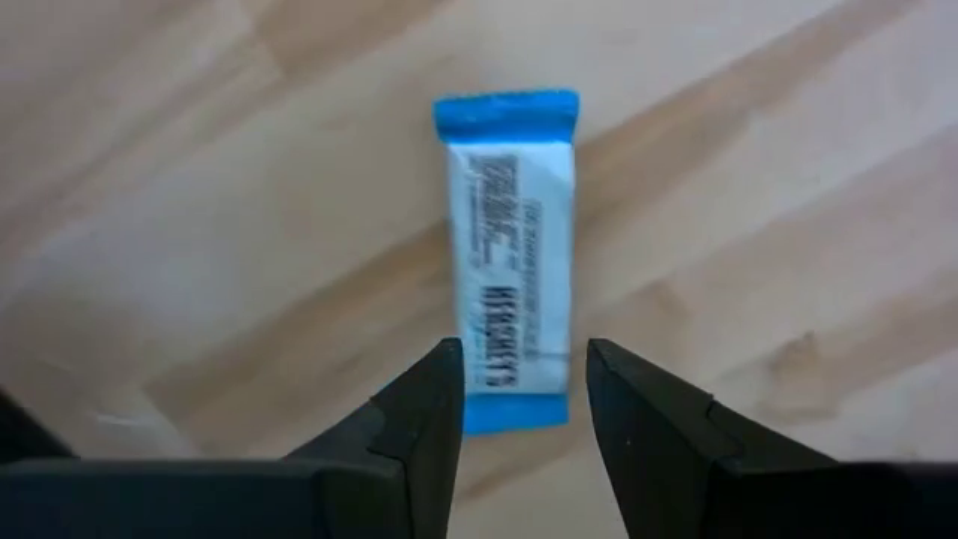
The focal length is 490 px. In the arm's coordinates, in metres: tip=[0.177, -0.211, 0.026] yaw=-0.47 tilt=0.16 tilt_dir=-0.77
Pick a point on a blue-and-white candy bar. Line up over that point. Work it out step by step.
Blue-and-white candy bar: pixel (509, 225)
Where the gripper would land: (510, 316)
Offset right in the image ≈ -0.001 m
Offset up in the image ≈ 0.025 m
Image right, in the arm's axes = (cos(yaw), sin(yaw)) = (cos(-0.47), sin(-0.47)) = (0.892, -0.453)
Image up, in the arm's axes = (-sin(yaw), cos(yaw)) = (0.453, 0.892)
Move = offset right × image right + offset up × image up = -0.001 × (0.892, -0.453) + 0.025 × (0.453, 0.892) = (0.010, 0.023) m
Target = tip + move = (0.177, -0.211) + (0.010, 0.023) = (0.187, -0.188) m
Length of the move = √(0.010² + 0.023²) = 0.025 m
Lined up to begin with (within 0.02 m)? 0.025 ≥ 0.02, so no
